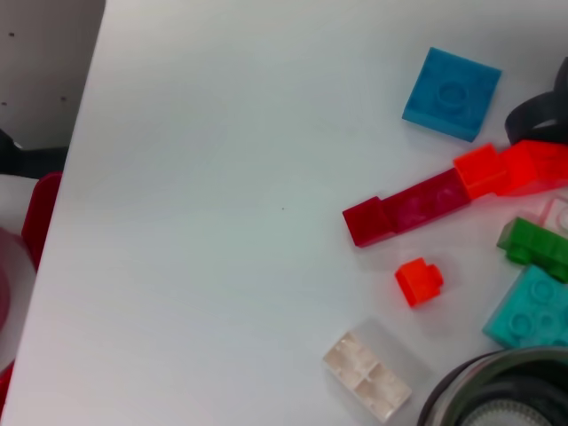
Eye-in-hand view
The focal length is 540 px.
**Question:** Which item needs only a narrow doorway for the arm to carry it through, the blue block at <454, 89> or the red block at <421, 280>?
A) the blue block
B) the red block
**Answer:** B) the red block

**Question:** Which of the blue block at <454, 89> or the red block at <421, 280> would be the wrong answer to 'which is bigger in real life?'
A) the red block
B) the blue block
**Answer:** A) the red block

